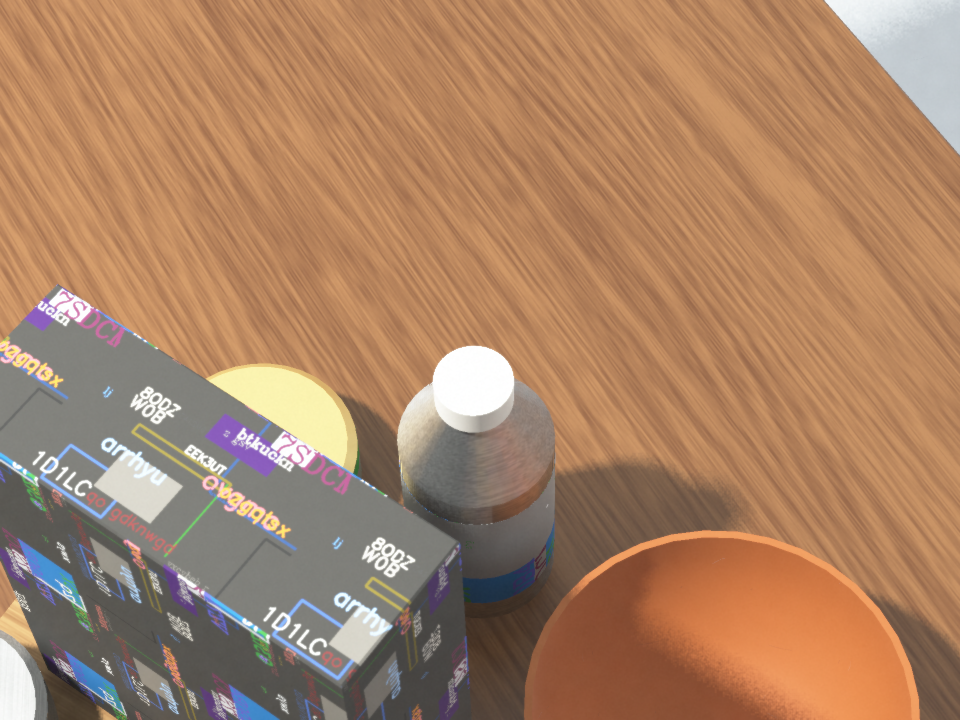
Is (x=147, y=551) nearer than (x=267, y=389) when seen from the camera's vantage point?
Yes

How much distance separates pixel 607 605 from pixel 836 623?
91 millimetres

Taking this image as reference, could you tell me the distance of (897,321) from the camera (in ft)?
3.489

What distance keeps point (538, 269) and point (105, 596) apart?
12.41 inches

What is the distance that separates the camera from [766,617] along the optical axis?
962mm

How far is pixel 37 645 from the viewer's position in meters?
0.963

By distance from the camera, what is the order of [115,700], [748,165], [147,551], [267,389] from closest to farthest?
[147,551]
[115,700]
[267,389]
[748,165]

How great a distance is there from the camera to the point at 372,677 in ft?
2.512

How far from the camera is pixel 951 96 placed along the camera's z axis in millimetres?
2207

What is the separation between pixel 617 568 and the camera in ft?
3.080

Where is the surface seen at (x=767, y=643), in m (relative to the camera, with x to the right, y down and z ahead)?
(0.117, 0.115, 0.966)

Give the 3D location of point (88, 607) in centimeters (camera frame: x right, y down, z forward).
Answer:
(-14.2, 9.0, 86.6)

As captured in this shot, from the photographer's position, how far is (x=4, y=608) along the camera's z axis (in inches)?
39.38

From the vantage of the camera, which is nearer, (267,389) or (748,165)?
(267,389)

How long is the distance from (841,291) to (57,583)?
393 millimetres

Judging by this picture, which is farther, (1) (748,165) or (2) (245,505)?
(1) (748,165)

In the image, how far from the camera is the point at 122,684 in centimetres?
92.1

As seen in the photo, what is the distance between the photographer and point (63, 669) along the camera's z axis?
3.167ft

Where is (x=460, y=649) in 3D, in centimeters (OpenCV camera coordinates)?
(-0.7, 10.2, 83.5)

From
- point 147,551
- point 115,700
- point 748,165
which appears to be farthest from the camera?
point 748,165

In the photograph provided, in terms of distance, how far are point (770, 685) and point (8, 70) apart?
18.71 inches

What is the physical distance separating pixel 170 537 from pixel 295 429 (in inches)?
9.12

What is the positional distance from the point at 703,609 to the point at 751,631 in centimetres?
2.2
